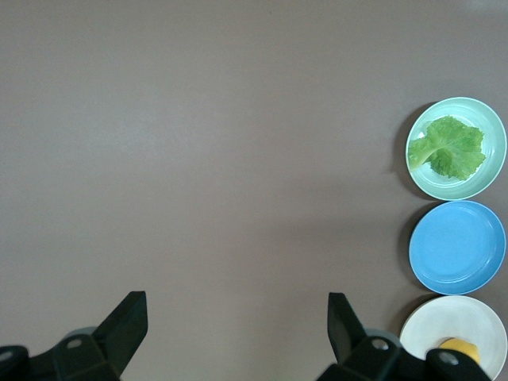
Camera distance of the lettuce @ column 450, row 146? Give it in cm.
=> 59.6 cm
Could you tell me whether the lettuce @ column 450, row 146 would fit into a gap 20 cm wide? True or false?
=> True
